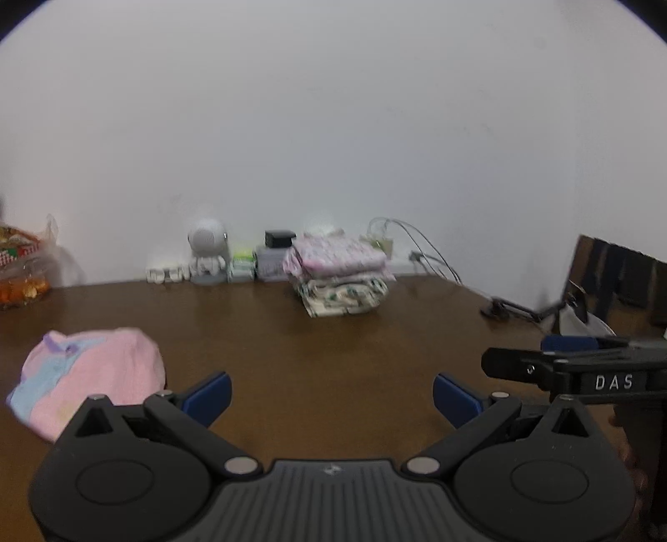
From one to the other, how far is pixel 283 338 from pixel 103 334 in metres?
0.256

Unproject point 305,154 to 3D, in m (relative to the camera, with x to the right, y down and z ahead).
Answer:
(-0.065, -0.327, 0.639)

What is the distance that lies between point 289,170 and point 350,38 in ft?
1.268

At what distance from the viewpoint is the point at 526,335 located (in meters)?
0.446

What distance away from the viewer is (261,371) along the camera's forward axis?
33.8 centimetres

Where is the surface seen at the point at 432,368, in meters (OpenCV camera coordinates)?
(0.118, 0.082, 0.360)

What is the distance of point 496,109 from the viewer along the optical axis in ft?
2.335

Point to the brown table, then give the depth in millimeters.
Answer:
[333, 354], 381 millimeters

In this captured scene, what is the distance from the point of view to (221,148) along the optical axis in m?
0.584

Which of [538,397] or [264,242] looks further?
[264,242]

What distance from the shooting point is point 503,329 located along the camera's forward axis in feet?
1.539

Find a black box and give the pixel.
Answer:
[280,238]

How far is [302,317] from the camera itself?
478mm

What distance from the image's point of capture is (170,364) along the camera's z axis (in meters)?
0.330

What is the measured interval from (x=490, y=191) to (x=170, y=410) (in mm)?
948

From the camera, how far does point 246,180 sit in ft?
2.053

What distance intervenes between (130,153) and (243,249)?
360 millimetres

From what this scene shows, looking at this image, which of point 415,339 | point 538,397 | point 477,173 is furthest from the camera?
point 477,173

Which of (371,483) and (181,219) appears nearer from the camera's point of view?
(371,483)
